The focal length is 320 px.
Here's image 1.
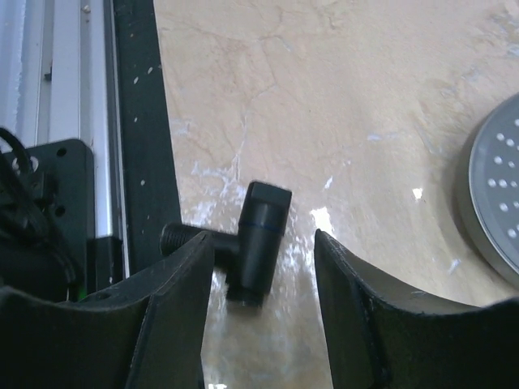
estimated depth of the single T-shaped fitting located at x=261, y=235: 164 millimetres.
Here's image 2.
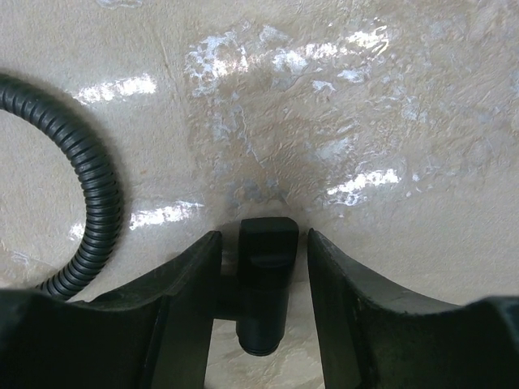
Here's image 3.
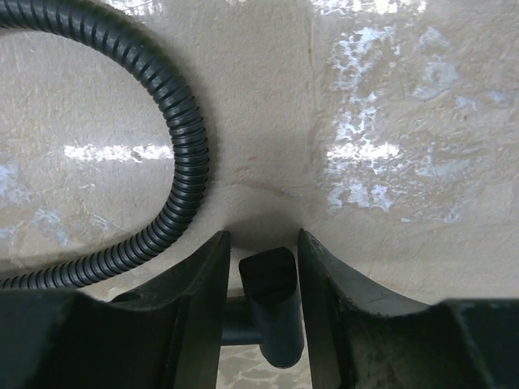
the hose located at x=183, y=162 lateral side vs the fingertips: Left.
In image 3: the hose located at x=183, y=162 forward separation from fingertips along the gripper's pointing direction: 9 millimetres.
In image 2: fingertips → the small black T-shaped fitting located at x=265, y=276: 20 millimetres.
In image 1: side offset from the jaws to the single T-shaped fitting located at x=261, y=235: 1 millimetre to the left.
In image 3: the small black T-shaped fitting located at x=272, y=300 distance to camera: 136 millimetres.
